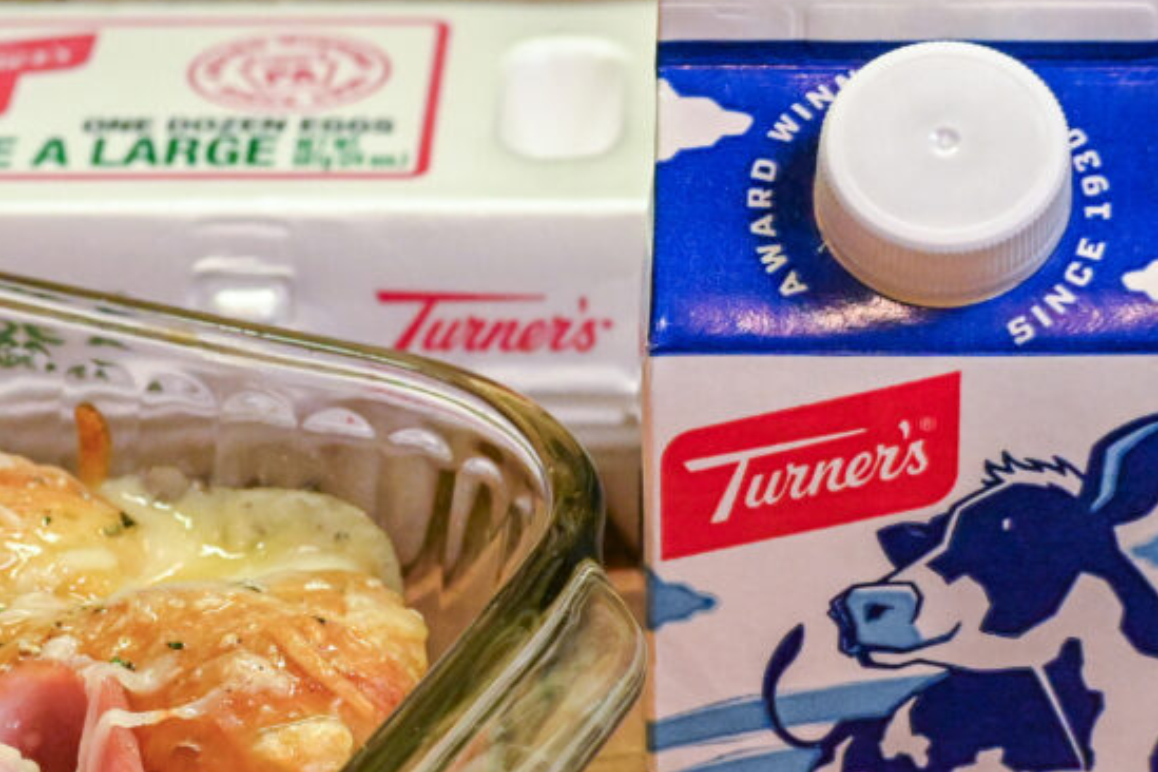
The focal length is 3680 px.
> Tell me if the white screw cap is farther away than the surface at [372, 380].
no
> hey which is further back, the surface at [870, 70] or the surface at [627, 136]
surface at [627, 136]
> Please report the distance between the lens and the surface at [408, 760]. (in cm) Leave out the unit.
42.8
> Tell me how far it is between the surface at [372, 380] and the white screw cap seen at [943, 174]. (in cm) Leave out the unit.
9.5
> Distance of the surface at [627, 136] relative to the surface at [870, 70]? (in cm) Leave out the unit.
16.9
